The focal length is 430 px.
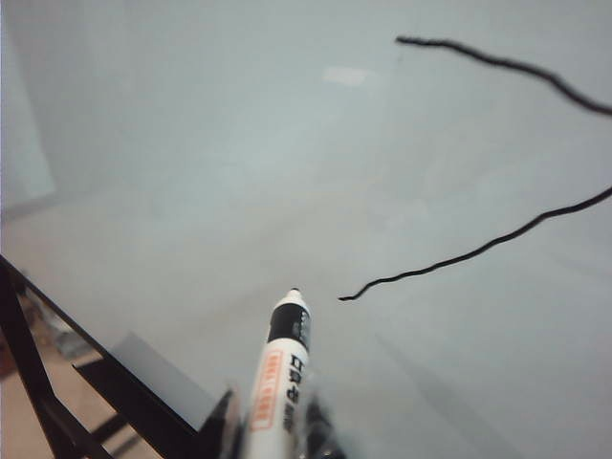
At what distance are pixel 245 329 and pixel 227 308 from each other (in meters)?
0.020

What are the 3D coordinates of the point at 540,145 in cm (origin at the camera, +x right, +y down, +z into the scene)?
(7.5, -2.7, 14.4)

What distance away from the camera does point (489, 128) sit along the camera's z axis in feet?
0.498

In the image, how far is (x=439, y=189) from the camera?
172mm

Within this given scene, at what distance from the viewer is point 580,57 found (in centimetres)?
12.9

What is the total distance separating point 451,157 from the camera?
164mm

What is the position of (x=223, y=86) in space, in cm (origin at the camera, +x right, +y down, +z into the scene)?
(-4.7, -7.5, 23.1)

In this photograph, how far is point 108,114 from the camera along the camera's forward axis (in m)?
0.317

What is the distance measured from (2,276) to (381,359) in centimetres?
95.3

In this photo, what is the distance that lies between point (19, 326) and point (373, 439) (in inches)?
39.44

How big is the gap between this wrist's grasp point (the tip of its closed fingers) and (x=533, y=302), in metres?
0.114

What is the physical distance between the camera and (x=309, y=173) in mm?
213

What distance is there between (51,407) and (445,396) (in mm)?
1086

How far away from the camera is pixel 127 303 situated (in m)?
0.426

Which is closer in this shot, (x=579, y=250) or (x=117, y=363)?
(x=579, y=250)

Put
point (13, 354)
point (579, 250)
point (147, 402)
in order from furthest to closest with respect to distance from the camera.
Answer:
point (13, 354), point (147, 402), point (579, 250)

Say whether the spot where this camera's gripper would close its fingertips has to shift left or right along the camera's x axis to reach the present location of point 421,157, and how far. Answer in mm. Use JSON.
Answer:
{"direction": "right", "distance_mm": 52}

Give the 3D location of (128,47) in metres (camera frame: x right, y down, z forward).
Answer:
(-0.114, -0.113, 0.272)

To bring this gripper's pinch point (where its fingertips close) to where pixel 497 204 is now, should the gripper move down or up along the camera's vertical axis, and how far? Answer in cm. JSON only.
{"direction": "up", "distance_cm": 4.6}

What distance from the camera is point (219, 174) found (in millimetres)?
260

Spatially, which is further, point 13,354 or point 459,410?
point 13,354

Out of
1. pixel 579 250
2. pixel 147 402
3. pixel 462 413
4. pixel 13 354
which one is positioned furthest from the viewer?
pixel 13 354

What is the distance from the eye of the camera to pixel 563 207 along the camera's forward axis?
146mm

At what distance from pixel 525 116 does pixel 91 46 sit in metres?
0.284

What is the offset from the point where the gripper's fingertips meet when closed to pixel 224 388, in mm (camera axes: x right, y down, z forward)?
(-63, 96, 265)

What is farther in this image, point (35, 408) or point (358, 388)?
point (35, 408)

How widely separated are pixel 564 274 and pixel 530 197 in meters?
0.030
